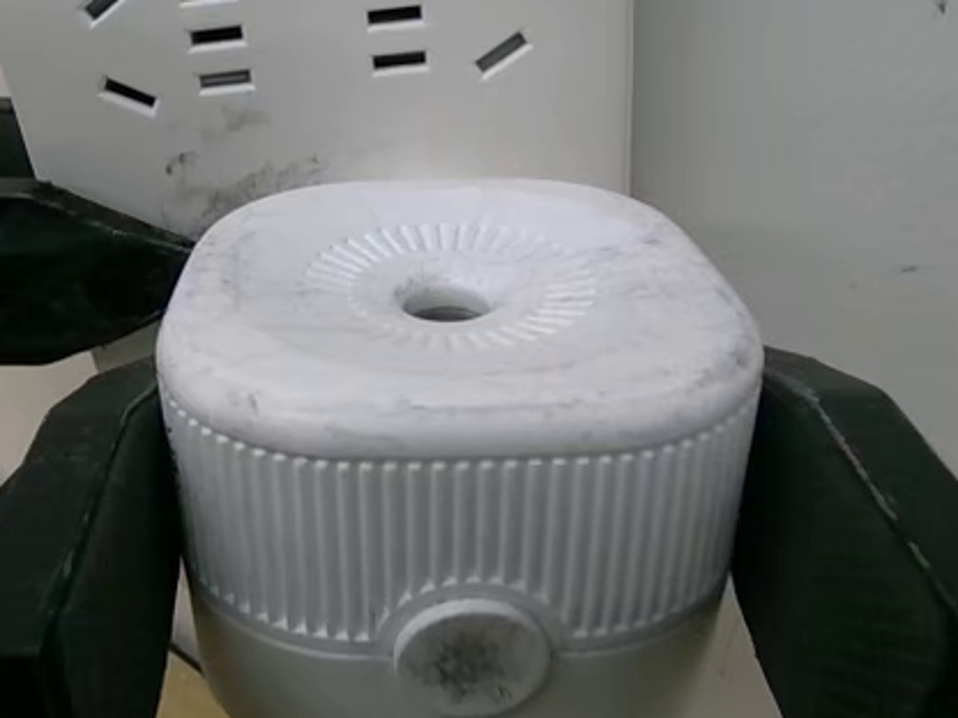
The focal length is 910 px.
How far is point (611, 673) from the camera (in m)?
0.078
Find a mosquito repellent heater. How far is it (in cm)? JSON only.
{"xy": [454, 419], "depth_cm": 6.8}
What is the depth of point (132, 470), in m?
0.074
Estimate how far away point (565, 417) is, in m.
0.068
